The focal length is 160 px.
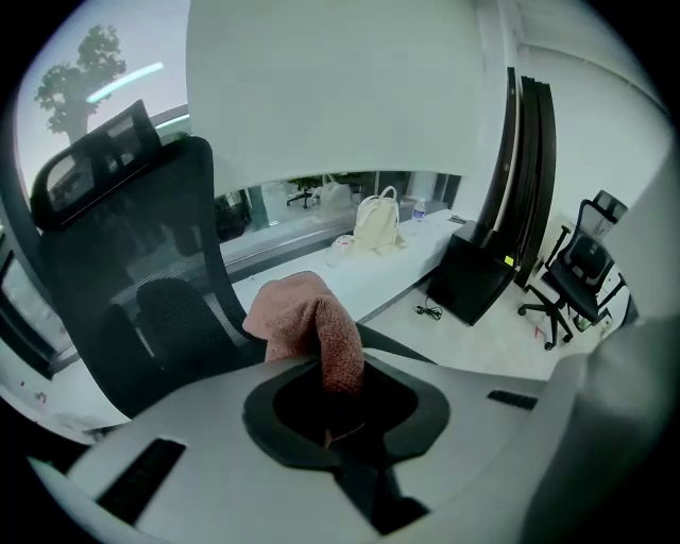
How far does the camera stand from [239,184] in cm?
36.7

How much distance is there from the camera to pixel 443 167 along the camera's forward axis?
77.2cm

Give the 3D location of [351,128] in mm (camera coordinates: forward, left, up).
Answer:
(426, -34, 474)

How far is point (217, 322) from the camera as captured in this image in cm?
26.7

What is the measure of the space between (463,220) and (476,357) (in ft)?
3.599

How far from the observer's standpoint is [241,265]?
0.623m

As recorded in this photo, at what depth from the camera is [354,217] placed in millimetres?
962

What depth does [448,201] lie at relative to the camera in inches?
53.24

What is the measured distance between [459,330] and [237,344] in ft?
3.716

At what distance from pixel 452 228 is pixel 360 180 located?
2.456 feet

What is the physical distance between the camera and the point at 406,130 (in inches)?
20.56

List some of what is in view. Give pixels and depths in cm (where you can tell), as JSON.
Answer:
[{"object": "pink cloth", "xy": [309, 324], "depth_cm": 10.3}, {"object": "office chair", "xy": [129, 277]}]

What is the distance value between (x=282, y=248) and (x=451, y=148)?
3.727ft

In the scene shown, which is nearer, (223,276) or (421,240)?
(223,276)

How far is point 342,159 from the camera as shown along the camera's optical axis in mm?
482

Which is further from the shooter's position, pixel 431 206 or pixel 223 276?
pixel 431 206

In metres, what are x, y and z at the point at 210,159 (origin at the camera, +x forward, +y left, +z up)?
(0.237, 0.267, 0.230)

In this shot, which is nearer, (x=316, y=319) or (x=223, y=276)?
(x=316, y=319)
